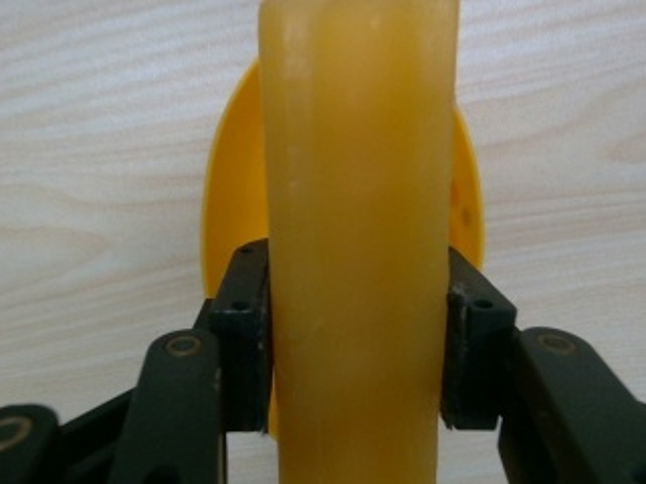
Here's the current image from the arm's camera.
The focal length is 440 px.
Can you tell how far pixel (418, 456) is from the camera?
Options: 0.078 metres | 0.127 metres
0.078 metres
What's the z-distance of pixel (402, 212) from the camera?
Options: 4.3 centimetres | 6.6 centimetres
6.6 centimetres
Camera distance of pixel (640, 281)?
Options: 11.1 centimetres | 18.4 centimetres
18.4 centimetres
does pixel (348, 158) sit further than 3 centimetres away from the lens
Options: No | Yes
Yes
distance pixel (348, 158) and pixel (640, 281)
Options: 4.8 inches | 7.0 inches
7.0 inches
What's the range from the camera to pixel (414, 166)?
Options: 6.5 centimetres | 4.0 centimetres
6.5 centimetres
